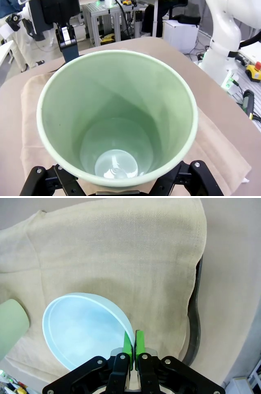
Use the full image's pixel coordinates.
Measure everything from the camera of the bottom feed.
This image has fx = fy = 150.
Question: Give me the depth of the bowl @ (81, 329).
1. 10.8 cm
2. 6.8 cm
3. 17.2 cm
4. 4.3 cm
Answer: 3

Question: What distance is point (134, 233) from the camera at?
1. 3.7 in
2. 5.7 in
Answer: 2

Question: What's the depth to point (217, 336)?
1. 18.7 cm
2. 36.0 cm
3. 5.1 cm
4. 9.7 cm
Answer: 1

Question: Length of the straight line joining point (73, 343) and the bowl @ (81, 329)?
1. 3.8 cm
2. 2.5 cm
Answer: 2

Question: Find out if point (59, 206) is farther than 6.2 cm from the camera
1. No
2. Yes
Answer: 2

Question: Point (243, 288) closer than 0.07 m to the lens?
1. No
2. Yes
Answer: 1

